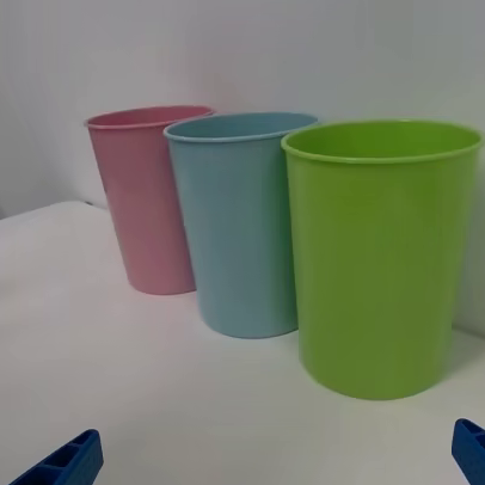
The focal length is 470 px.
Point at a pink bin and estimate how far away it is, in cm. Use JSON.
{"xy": [133, 160], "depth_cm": 54.0}
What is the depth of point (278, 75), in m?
0.546
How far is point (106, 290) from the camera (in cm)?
65.9
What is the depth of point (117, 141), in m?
0.533
